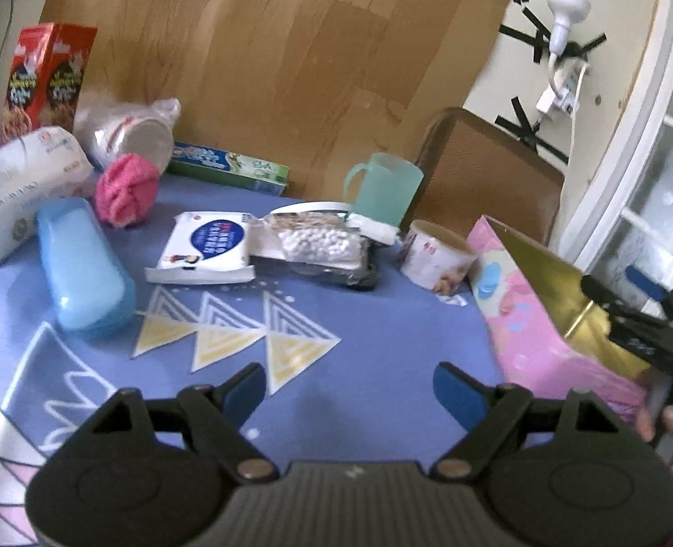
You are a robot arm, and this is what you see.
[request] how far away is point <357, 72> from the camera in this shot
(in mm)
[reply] About 444 mm from the camera.
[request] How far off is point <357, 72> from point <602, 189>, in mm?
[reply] The distance is about 610 mm.
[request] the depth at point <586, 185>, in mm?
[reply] Close to 619 mm.
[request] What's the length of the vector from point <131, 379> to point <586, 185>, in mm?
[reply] Around 887 mm.
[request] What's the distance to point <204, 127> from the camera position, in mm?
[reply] Roughly 454 mm.
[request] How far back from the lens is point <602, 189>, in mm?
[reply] Roughly 584 mm from the viewpoint.
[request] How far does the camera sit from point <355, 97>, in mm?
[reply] It's roughly 468 mm from the lens.
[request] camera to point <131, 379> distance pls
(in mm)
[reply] Maybe 148 mm.
